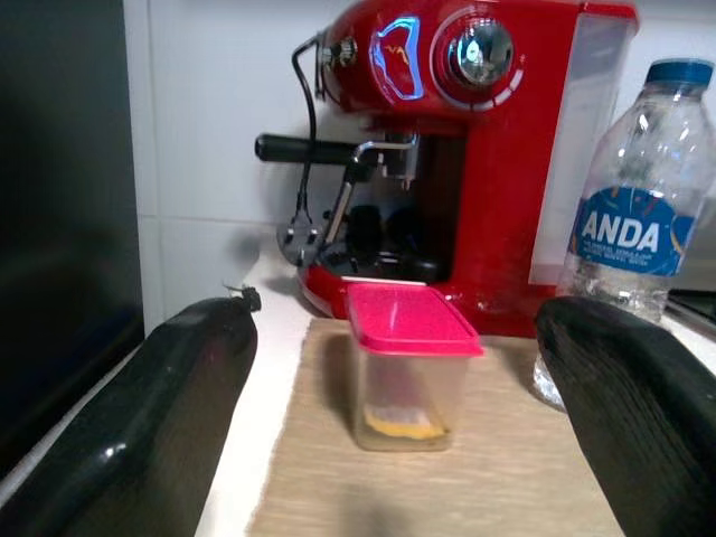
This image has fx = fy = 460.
Give the depth of the surface at 184,342 relative to the camera.
about 7.2 centimeters
Give me the range from the camera to the surface at 682,361.
about 6.7 centimeters
What's the length of the vector from the red coffee machine at pixel 470,144 to the pink-lidded container at pixel 405,363?
about 19.9 centimeters
What's the distance from my viewpoint to the surface at 378,358?
about 22.1 centimeters
please estimate depth for the pink-lidded container at pixel 405,363
about 22.1 centimeters
What's the length of the vector from the surface at 378,358 to the surface at 531,286?
about 21.0 centimeters
What's the camera's distance to the red coffee machine at pixel 470,144?
about 34.6 centimeters
What's the z-distance of the surface at 220,58 from the camera?
about 49.2 centimeters
